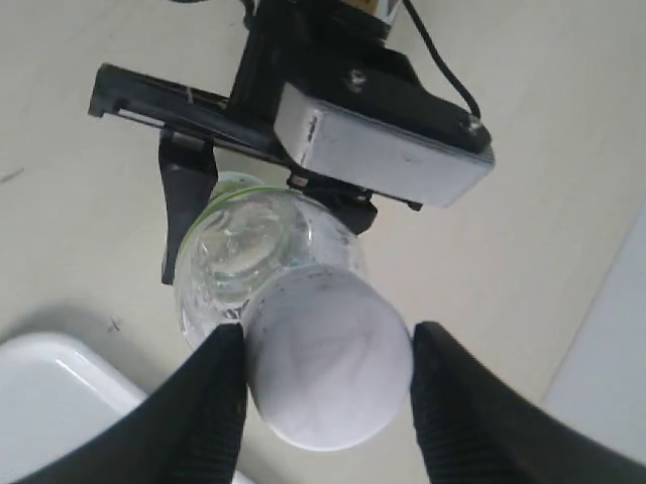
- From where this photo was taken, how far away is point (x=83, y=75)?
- About 296 millimeters
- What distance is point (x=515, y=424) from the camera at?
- About 74 millimeters
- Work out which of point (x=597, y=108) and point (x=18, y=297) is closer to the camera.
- Point (x=18, y=297)
